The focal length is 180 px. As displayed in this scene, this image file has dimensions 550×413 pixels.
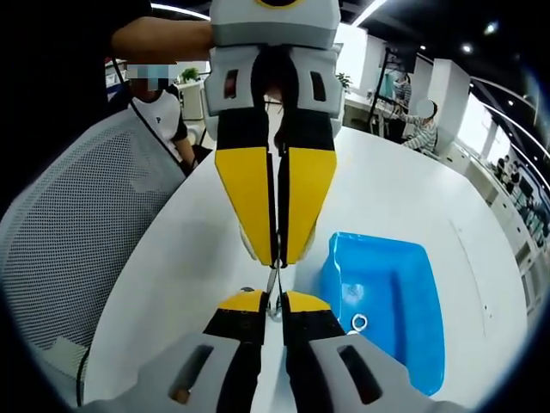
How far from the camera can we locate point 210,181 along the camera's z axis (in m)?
0.285

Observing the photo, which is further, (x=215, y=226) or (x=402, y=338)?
(x=215, y=226)

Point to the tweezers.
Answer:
[273,285]

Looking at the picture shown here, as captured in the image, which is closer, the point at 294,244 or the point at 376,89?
the point at 294,244

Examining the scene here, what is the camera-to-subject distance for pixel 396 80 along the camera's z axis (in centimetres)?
116.8

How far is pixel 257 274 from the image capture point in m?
0.181

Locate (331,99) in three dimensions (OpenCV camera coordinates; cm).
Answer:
(2.8, -5.6, 7.7)

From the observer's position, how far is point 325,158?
0.229ft

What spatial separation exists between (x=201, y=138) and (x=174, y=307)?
3.189 feet

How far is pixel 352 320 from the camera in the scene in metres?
0.144

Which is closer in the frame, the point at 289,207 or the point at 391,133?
the point at 289,207

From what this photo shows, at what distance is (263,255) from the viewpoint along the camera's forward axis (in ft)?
0.221

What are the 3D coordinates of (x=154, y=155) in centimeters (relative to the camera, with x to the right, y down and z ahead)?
(-19.4, -8.8, 23.2)

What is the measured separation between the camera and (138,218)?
0.690ft

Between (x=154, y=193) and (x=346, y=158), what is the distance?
1.336 feet

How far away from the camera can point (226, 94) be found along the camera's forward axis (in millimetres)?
73

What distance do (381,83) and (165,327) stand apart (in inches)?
80.63

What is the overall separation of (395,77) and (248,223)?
198.1 centimetres
